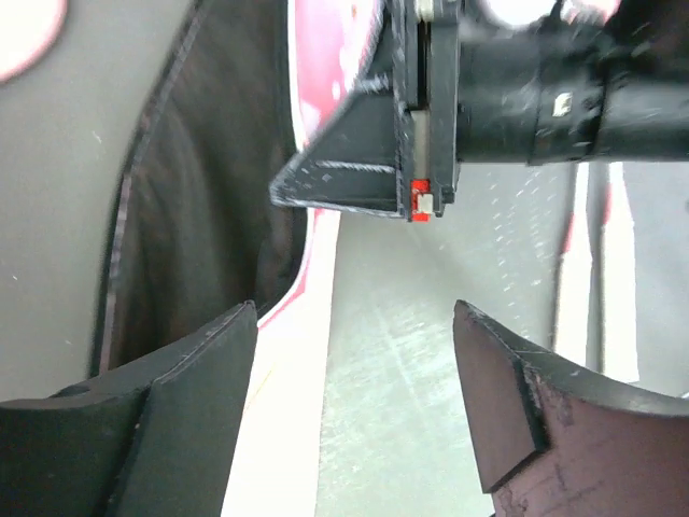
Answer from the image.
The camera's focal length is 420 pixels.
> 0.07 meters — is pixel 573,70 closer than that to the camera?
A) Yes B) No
B
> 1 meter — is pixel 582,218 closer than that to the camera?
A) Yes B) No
A
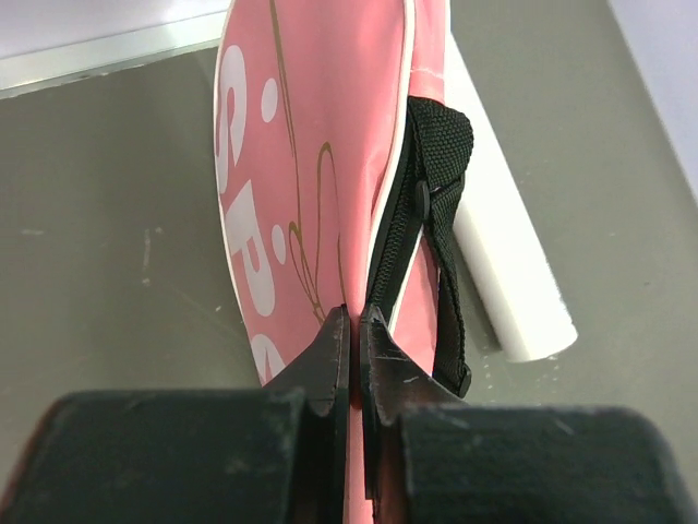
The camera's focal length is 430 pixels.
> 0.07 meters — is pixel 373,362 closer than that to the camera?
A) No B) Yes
A
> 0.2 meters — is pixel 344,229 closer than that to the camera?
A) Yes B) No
A
